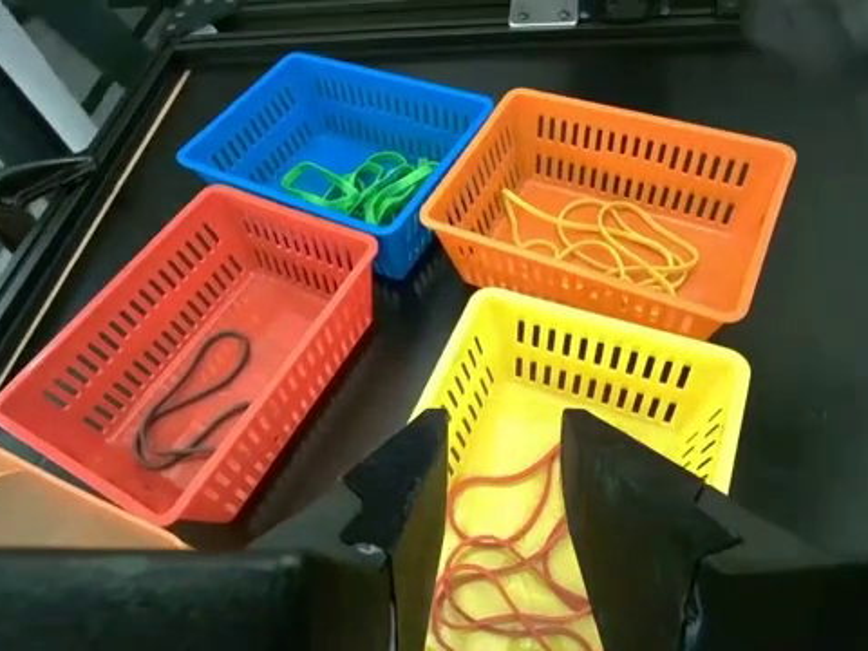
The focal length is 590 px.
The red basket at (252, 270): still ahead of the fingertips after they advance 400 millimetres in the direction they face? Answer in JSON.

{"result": false}

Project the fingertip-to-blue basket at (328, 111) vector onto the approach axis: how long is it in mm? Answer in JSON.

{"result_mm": 324}

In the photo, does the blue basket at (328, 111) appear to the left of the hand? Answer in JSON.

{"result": true}

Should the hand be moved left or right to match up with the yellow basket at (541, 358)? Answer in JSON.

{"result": "right"}

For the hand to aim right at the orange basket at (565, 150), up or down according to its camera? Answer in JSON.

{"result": "up"}

